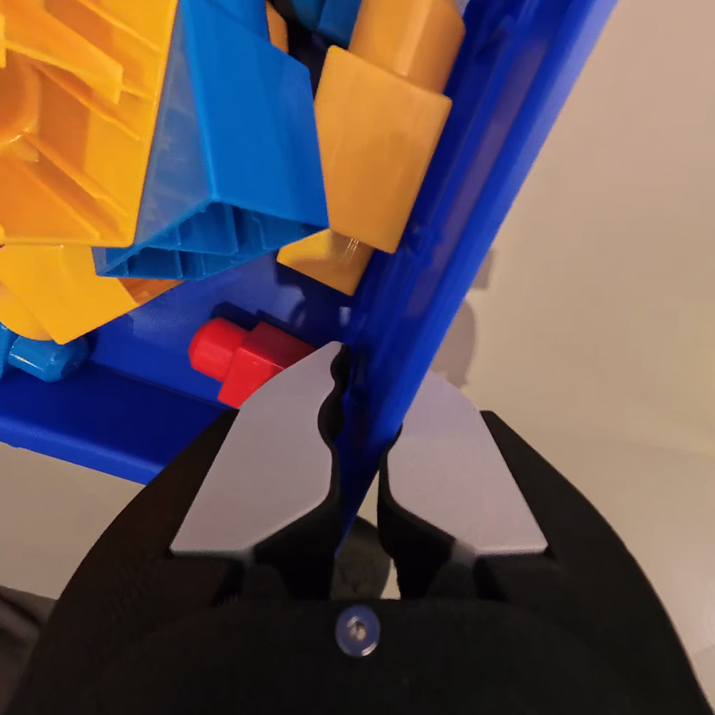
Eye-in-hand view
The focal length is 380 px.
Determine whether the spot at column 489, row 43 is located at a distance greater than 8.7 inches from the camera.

no

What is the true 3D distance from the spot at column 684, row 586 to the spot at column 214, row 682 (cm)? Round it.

33 centimetres

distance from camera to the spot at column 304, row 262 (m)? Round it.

0.13 metres

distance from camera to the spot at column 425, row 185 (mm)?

108 millimetres

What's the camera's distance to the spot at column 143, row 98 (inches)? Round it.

3 inches

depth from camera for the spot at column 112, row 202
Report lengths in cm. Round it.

9 centimetres

